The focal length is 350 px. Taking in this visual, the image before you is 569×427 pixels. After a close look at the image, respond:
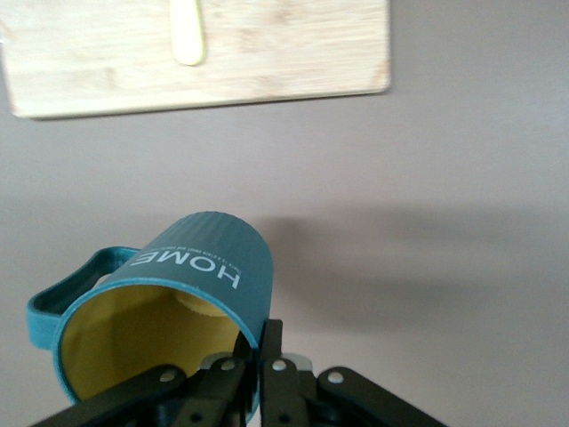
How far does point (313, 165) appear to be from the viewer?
302 millimetres

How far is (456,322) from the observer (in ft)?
1.022

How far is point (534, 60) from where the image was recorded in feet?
0.889

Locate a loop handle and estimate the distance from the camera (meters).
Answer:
(76, 286), 0.194 meters

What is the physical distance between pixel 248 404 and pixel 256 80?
238mm

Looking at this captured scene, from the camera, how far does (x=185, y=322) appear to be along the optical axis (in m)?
0.208

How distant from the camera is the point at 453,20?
0.273 metres

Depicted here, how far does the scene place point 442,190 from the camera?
29.4cm

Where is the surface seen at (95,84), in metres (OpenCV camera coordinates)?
(-0.165, -0.113, 0.295)

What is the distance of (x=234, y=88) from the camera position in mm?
285

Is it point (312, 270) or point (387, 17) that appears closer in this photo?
point (387, 17)

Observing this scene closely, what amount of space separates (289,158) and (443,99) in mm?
137

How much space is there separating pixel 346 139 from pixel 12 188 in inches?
12.81

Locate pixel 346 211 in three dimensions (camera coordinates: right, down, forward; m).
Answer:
(0.053, -0.003, 0.306)

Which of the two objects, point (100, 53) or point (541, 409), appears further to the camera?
point (541, 409)

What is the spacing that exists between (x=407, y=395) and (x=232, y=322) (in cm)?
21.5

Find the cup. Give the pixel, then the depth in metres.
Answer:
(200,267), 0.136 metres

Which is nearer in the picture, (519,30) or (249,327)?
(249,327)

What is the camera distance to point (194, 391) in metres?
0.110
